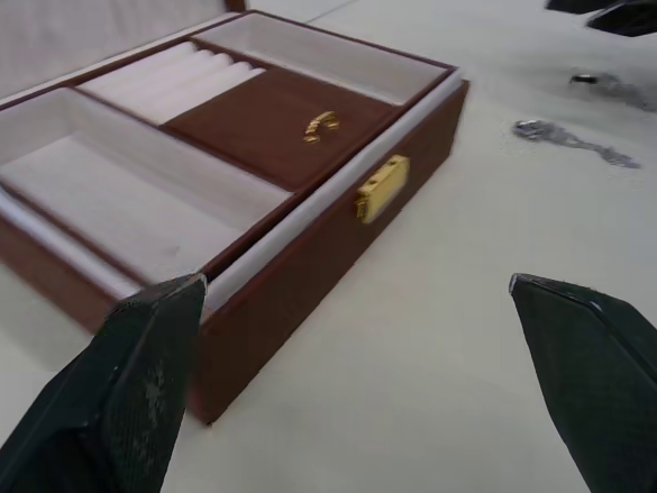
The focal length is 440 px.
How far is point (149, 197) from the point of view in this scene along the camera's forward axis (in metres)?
0.20

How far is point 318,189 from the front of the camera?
0.565ft

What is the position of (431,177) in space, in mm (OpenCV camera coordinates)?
(62, -42, 269)

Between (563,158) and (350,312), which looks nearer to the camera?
(350,312)

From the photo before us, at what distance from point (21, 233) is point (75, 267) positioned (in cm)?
3.2

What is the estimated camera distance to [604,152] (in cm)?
29.6

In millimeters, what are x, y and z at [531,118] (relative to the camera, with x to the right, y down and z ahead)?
(149, -94, 326)

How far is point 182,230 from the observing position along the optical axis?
180mm

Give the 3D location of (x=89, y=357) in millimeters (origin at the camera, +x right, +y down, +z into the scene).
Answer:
(-34, 16, 62)

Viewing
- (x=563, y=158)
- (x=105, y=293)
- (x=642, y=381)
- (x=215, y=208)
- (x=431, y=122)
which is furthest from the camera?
(x=563, y=158)

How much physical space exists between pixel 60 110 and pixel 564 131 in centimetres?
31.9

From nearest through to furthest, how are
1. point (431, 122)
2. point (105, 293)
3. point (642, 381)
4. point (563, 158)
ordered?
point (642, 381), point (105, 293), point (431, 122), point (563, 158)

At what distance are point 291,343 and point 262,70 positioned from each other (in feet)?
0.49

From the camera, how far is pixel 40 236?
5.76 inches

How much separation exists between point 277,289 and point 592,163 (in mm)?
239

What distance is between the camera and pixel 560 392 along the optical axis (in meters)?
0.08

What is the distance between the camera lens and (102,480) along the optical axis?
56 mm

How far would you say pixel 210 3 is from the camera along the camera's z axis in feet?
1.02

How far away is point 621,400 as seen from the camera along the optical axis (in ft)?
0.22

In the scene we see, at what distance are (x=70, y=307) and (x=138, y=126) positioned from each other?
3.30 inches

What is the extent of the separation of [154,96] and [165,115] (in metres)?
0.02

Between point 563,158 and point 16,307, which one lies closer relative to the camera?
point 16,307

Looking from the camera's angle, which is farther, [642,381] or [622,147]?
[622,147]
